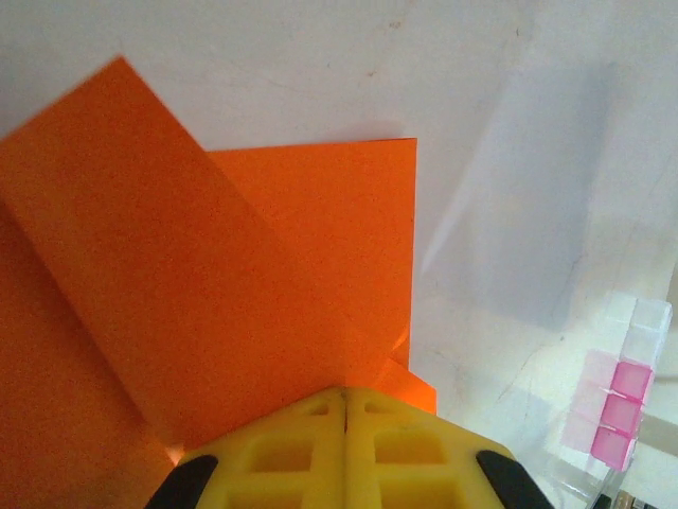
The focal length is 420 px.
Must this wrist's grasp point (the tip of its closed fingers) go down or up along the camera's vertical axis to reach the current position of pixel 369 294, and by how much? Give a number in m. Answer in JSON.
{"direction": "up", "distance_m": 0.026}

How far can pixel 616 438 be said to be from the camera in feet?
1.12

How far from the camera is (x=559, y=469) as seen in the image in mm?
276

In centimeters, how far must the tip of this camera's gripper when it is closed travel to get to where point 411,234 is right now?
4.2

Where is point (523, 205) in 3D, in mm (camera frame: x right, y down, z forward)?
(65, -17, 146)

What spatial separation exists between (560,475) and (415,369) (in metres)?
0.24

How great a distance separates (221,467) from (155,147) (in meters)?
0.05

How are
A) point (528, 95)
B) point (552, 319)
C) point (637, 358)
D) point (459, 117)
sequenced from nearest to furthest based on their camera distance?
point (459, 117)
point (528, 95)
point (552, 319)
point (637, 358)

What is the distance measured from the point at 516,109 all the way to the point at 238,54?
0.317 feet

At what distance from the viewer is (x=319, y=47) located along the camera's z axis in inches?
2.81

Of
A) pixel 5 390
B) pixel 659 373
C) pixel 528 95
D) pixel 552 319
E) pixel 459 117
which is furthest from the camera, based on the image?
pixel 659 373

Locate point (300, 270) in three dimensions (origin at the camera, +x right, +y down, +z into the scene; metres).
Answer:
(-0.007, 0.003, 0.074)

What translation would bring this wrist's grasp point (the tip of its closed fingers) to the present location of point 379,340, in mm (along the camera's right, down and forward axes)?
(8, -15, 3)

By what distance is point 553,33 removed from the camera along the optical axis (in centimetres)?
13.5

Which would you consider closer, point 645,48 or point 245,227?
point 245,227

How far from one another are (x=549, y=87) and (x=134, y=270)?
14.4 cm

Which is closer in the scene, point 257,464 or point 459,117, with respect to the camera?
point 257,464

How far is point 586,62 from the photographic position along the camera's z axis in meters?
0.16

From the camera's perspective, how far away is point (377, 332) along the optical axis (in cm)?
9.5

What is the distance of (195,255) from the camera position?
0.197ft

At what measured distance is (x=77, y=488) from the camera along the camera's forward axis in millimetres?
57

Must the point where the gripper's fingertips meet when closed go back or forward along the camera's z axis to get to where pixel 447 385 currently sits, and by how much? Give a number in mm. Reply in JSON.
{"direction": "forward", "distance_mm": 38}

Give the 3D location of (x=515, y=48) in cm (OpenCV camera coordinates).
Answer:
(5.1, -5.9, 11.9)

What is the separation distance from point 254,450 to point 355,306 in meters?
0.03

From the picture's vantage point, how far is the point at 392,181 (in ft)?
0.29

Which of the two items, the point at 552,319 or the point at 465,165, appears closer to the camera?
the point at 465,165
